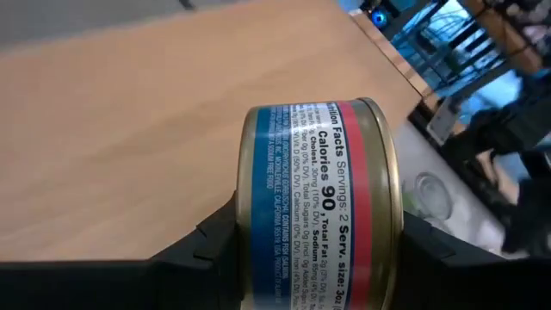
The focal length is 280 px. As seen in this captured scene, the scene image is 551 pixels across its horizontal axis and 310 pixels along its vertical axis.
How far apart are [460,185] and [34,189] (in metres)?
0.660

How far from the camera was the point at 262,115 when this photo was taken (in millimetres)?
91

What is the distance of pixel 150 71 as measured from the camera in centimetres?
16.5

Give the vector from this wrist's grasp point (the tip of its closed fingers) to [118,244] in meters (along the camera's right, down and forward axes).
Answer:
(-0.080, 0.019, 0.012)

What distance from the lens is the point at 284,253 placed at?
0.073 m

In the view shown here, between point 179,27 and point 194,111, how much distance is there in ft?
0.218

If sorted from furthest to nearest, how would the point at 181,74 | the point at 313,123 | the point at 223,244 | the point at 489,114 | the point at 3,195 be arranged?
the point at 489,114 → the point at 181,74 → the point at 3,195 → the point at 313,123 → the point at 223,244

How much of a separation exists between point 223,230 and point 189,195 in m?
0.080

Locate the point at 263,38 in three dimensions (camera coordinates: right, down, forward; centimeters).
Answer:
(-1.2, -9.9, 23.0)

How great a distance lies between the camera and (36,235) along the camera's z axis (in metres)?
0.110

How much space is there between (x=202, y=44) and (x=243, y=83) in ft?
0.127

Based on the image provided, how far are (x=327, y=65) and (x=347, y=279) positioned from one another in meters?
0.223

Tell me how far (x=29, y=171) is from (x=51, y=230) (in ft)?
0.090

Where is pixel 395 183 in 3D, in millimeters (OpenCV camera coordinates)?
(32, 7, 76)

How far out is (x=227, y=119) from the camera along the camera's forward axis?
178mm

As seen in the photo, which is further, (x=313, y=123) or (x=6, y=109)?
(x=6, y=109)

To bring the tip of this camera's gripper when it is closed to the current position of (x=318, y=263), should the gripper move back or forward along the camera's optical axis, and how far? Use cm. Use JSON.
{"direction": "back", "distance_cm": 3.6}

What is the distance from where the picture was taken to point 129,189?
0.133 meters

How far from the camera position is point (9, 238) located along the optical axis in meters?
0.105

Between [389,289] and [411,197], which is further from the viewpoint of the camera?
[411,197]

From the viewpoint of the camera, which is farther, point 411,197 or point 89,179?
point 411,197

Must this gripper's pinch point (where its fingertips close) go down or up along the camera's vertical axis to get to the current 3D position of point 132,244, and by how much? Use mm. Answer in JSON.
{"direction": "down", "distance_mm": 20}

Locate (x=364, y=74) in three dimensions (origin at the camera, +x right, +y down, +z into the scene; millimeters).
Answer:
(90, -86, 287)

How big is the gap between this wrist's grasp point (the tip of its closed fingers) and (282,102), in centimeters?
11.7

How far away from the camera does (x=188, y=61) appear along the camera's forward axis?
7.16 inches

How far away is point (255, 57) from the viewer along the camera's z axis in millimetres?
215

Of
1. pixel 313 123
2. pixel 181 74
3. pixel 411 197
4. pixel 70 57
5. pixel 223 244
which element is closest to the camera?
pixel 223 244
